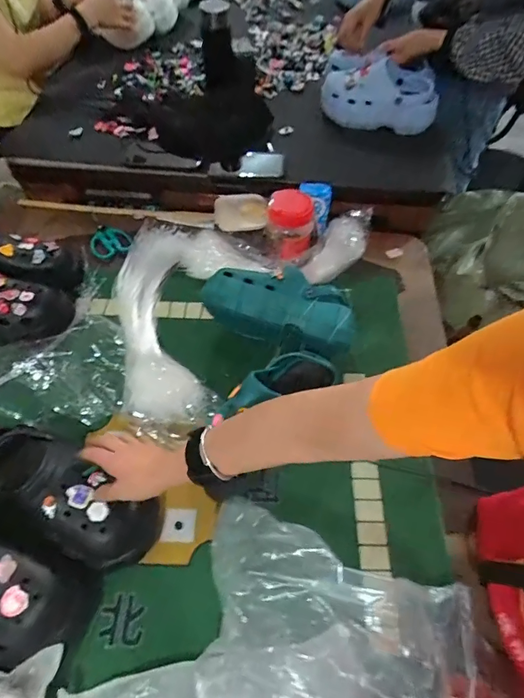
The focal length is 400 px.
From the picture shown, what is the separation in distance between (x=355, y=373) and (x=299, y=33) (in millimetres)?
1239

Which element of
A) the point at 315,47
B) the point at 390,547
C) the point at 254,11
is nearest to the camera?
the point at 390,547

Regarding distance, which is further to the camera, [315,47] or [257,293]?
[315,47]

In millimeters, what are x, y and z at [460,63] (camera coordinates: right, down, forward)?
(438, -630, 885)

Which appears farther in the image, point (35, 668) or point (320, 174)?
point (320, 174)

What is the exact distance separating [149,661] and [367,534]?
1.058ft

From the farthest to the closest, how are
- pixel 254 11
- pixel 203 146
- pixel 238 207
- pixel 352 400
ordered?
pixel 254 11 > pixel 203 146 > pixel 238 207 > pixel 352 400

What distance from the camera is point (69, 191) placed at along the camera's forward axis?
96.3 cm

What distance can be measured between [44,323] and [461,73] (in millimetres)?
1031

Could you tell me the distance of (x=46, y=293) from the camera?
72.5 cm

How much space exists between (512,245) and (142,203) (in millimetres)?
914

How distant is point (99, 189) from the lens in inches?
37.66

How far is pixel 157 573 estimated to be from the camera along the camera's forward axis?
0.544 m

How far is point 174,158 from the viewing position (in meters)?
0.996

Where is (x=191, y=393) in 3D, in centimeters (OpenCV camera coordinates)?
(-11.9, 7.5, 68.0)

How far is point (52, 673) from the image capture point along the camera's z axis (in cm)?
44.8

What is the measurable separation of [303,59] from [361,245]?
0.701 m

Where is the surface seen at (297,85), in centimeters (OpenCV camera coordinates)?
(10.3, -75.8, 115.7)

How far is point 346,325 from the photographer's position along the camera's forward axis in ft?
2.226

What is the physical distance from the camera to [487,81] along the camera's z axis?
2.965ft

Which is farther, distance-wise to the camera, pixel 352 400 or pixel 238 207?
pixel 238 207

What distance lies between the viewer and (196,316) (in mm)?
794

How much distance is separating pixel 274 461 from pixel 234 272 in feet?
1.308
